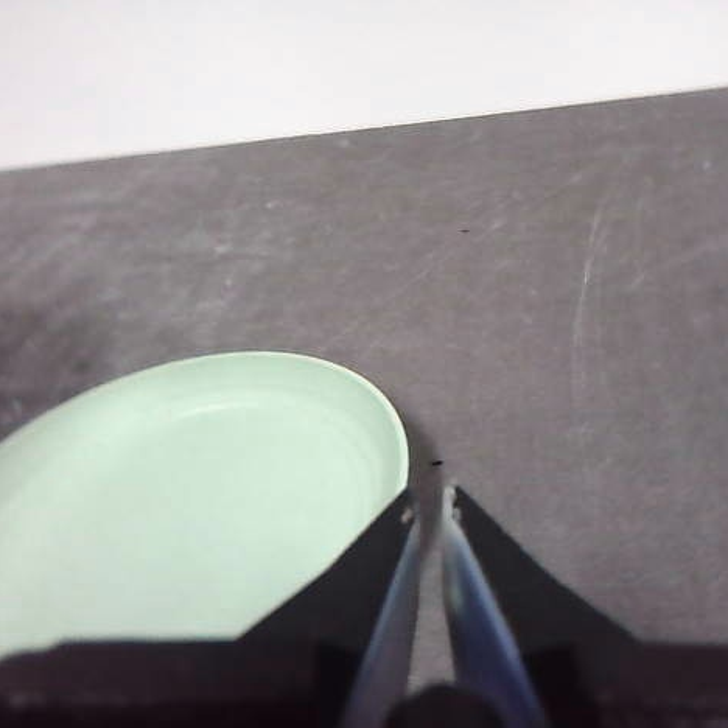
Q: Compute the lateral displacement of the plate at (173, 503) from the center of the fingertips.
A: 4.4 inches left
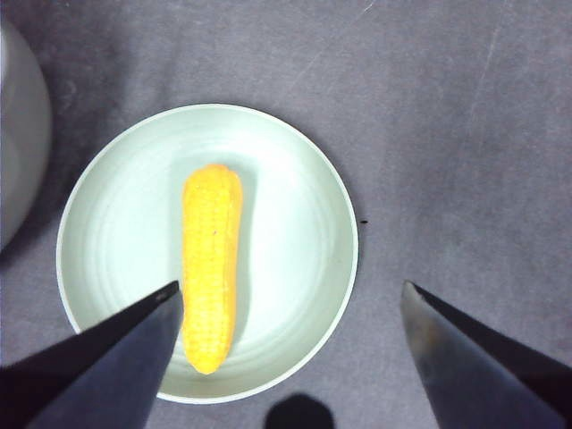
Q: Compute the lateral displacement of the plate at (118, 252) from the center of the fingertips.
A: 4.9 inches left
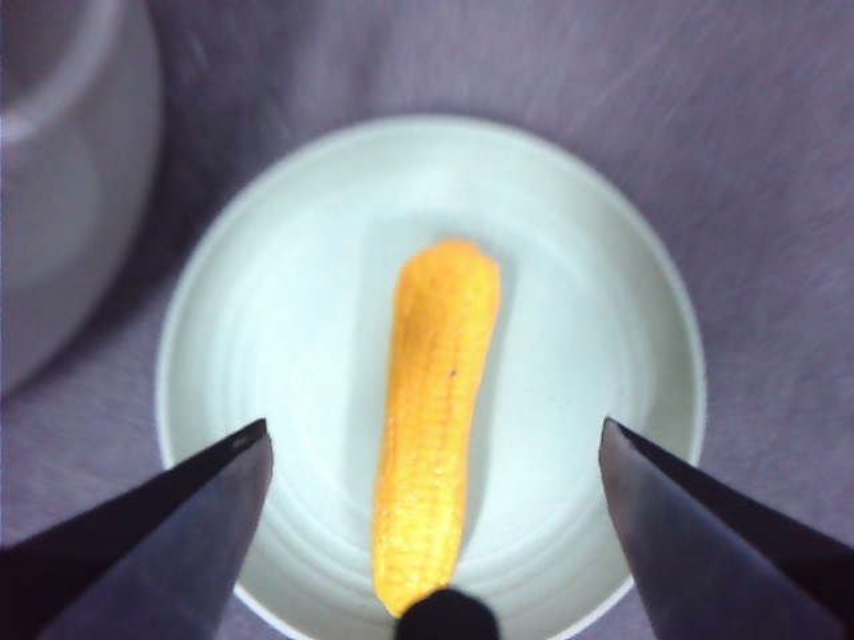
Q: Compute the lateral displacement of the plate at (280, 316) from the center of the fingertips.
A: 2.5 inches left
